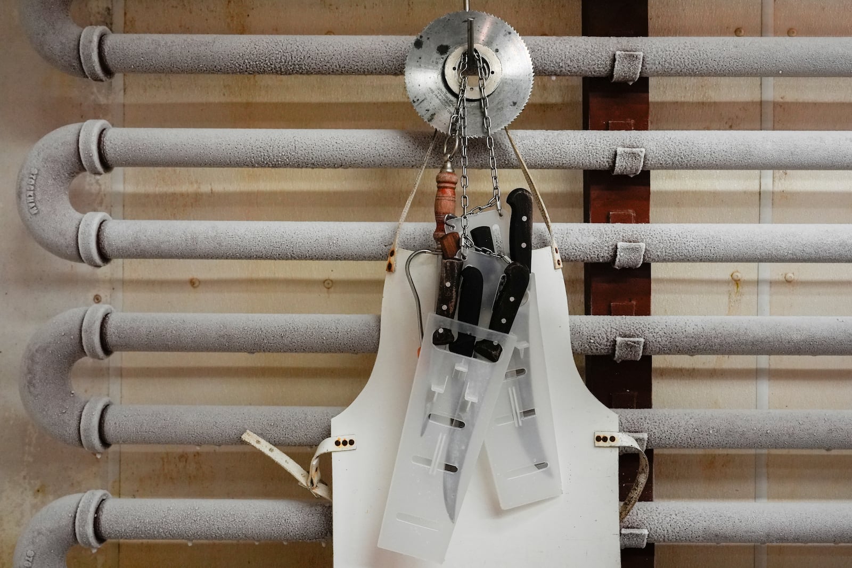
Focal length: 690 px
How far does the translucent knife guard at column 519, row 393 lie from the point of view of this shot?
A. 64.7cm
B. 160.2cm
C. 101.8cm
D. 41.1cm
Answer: C. 101.8cm
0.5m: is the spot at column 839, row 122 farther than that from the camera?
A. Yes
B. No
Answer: A. Yes
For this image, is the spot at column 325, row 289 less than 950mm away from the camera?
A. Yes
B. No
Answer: B. No
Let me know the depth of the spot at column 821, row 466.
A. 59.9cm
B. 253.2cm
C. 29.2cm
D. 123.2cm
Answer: D. 123.2cm
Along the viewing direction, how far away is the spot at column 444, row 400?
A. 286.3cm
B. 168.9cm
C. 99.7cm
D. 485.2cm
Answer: C. 99.7cm
